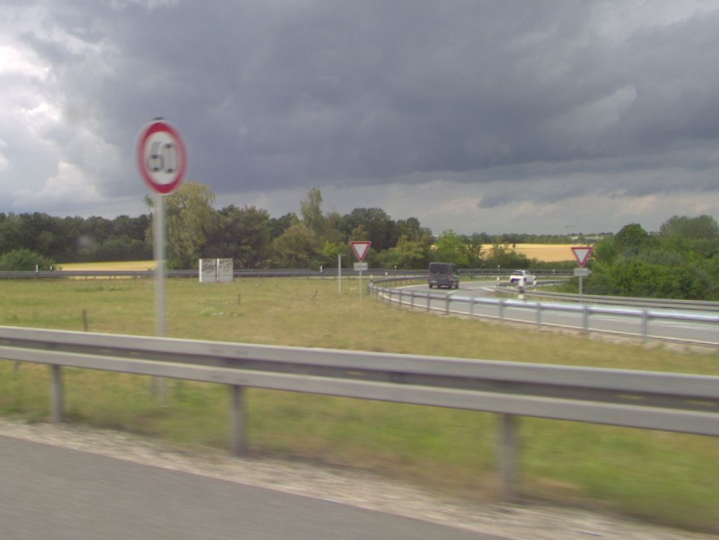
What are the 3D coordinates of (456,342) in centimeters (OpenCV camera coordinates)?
(219, 162, 1670)

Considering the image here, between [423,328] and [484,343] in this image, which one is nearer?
[484,343]

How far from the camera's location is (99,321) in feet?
60.9

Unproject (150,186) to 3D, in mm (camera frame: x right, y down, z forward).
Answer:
(-2113, -812, 6735)

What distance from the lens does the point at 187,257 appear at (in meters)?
70.2

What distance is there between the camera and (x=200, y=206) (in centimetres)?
6995

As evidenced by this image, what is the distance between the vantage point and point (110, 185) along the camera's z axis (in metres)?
6.63

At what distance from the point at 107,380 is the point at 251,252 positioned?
65.9 metres

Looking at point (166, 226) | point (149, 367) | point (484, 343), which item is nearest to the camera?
point (149, 367)

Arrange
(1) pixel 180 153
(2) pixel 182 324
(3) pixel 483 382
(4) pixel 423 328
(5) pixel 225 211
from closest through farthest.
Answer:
(1) pixel 180 153, (3) pixel 483 382, (2) pixel 182 324, (4) pixel 423 328, (5) pixel 225 211

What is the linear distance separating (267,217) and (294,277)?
39.7 feet

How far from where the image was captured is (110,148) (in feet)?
21.3

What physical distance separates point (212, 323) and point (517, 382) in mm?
11252

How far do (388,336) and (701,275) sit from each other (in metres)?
71.2

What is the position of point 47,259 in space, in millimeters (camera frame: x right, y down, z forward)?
(-30019, -905, 62678)

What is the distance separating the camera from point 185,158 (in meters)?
7.22

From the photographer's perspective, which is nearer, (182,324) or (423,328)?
(182,324)

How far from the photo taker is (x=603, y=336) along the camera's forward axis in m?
19.0

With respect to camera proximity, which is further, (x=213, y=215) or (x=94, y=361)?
(x=213, y=215)

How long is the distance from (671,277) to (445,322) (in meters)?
57.3

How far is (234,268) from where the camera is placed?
7271 cm

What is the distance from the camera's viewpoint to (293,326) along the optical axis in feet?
64.8

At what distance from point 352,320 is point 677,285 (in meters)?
58.2
